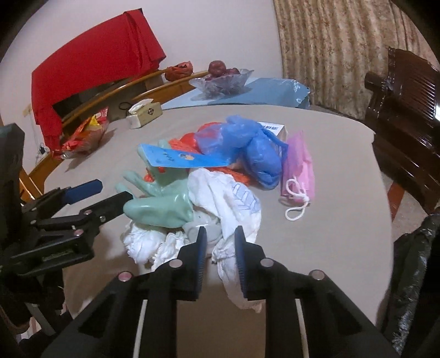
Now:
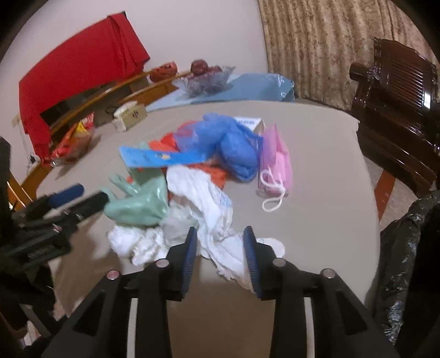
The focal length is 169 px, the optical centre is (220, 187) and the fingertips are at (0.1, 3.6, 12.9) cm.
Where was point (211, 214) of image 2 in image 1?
[237, 220]
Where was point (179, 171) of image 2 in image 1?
[205, 174]
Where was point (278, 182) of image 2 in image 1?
[302, 191]
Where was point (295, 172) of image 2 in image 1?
[318, 182]
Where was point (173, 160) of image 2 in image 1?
[197, 162]
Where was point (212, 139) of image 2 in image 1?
[237, 143]
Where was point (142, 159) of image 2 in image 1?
[166, 159]
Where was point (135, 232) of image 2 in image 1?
[155, 237]
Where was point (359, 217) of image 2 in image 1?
[375, 230]
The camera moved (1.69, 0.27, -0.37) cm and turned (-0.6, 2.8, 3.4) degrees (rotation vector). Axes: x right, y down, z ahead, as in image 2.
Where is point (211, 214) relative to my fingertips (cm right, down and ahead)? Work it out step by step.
Same point in image 1: (237, 220)
Lens distortion: small
Without the rotation = (237, 220) rotated by (0.6, -2.8, -3.4) degrees = (231, 217)
Parallax in x = 231 - 211 = 20 px
Pixels from centre = 231 - 220 = 11 px
Depth = (focal length * move right - pixels from centre * move ahead) / parallax = (169 * 1.69 - 11 * (-0.37)) / 20 = (285.61 - (-4.07)) / 20 = 289.68 / 20 = 14.5 cm
Right of the camera = (x - centre x) * depth / focal length = (211 - 220) * 14.5 / 169 = -0.8 cm
Down from the camera = (y - centre y) * depth / focal length = (214 - 187) * 14.5 / 169 = 2.3 cm
From the fingertips = (right, down, depth) - fingertips = (-0.8, 2.3, 14.5) - (0.1, 3.6, 12.9) = (-0.9, -1.3, 1.6) cm
Between the fingers? no
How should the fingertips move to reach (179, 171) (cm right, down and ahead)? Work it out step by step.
Same point in image 1: (205, 174)
Lens distortion: small
Without the rotation = (205, 174) rotated by (0.6, -2.8, -3.4) degrees = (196, 173)
Parallax in x = 196 - 179 = 17 px
Pixels from centre = 196 - 220 = -24 px
Depth = (focal length * move right - pixels from centre * move ahead) / parallax = (169 * 1.69 - (-24) * (-0.37)) / 17 = (285.61 - 8.88) / 17 = 276.73 / 17 = 16.3 cm
Right of the camera = (x - centre x) * depth / focal length = (179 - 220) * 16.3 / 169 = -4.0 cm
Down from the camera = (y - centre y) * depth / focal length = (171 - 187) * 16.3 / 169 = -1.5 cm
From the fingertips = (right, down, depth) - fingertips = (-4.0, -1.5, 16.3) - (0.1, 3.6, 12.9) = (-4.1, -5.1, 3.4) cm
Between the fingers? no
